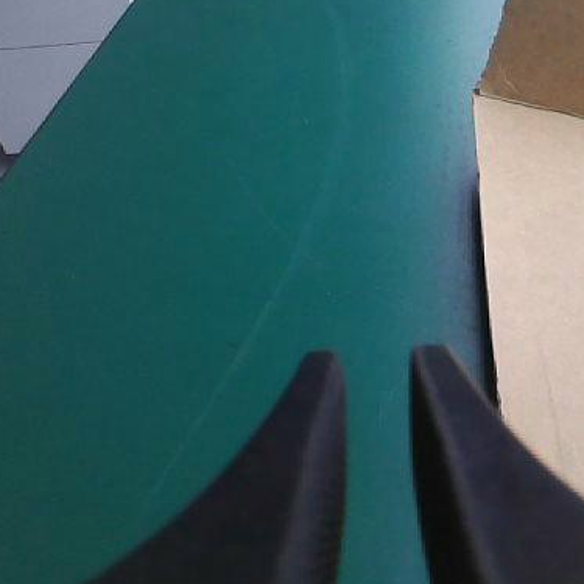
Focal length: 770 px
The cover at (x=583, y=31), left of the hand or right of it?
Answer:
Right.
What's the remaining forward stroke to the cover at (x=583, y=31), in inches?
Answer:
12.7 in.
